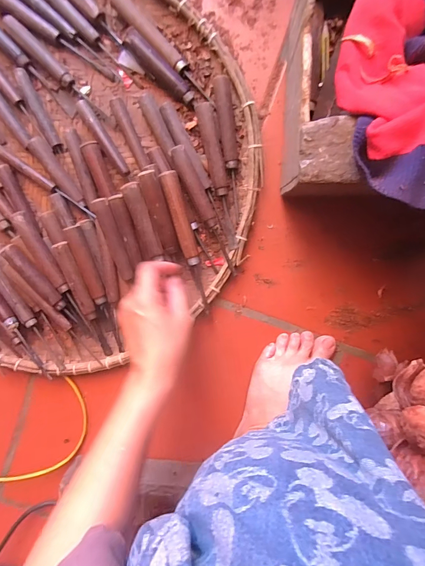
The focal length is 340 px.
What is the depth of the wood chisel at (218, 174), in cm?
43.4
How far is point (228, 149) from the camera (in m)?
0.418
